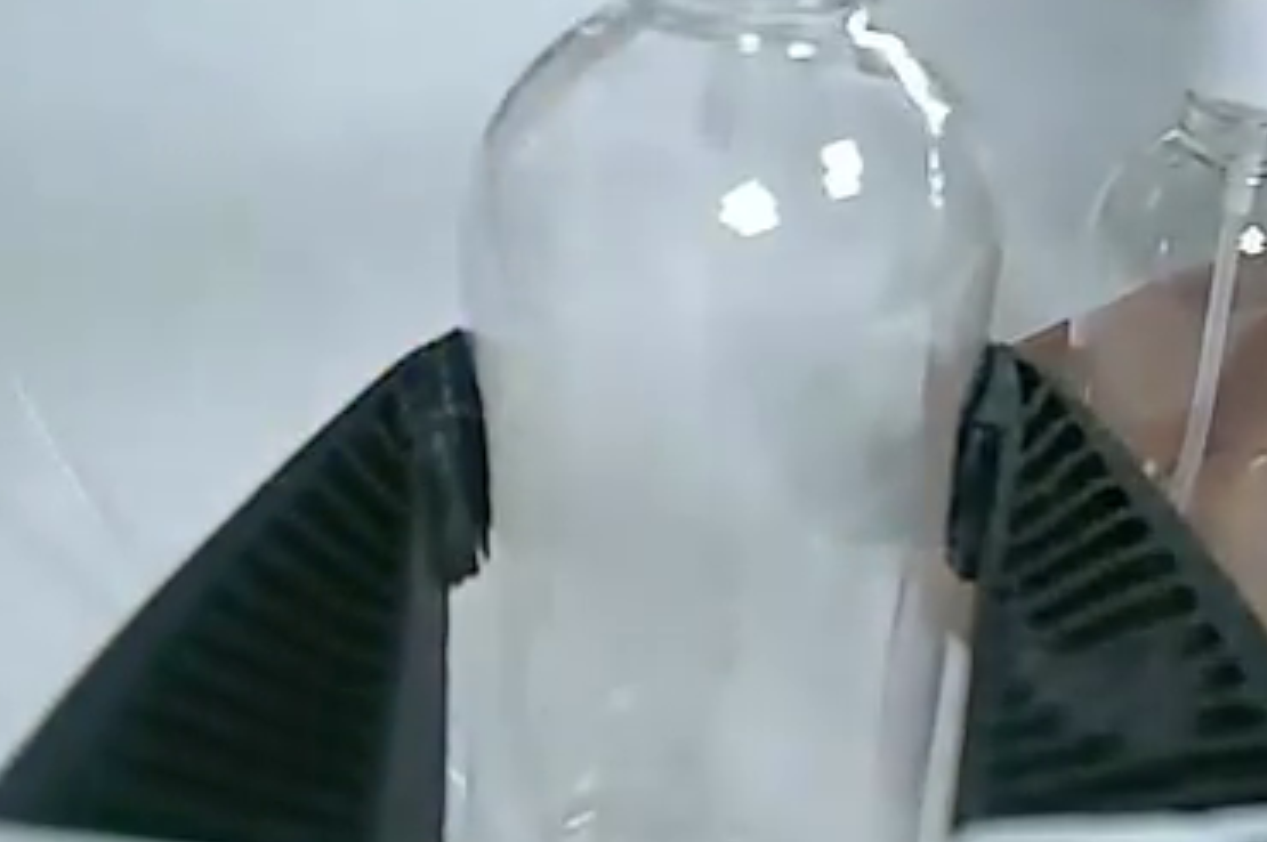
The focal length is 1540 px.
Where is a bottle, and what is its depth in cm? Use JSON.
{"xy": [734, 237], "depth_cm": 12.2}
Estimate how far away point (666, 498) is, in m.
0.130
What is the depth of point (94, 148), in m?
0.431
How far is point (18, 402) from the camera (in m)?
0.339
